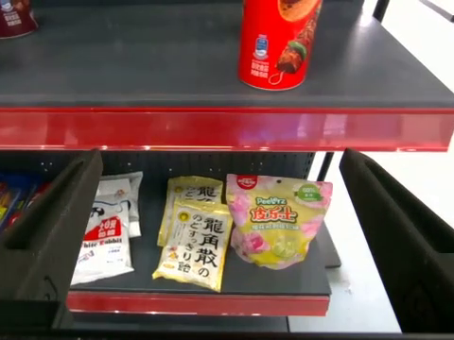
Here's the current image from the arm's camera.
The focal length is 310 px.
**How wide is the yellow bag near x=193, y=253 from the gripper's point of view?**
Roughly 0.119 m.

**Please estimate the real-world length of the yellow bag near x=193, y=253, taking its longest visible dimension.**
0.178 m, roughly.

**Measure how far the yellow bag near x=193, y=253 and the red can near x=279, y=20 are from each other.**
They're about 0.475 m apart.

**Which is farther out, the yellow bag near x=193, y=253 or the red can near x=279, y=20?**
The yellow bag is more distant.

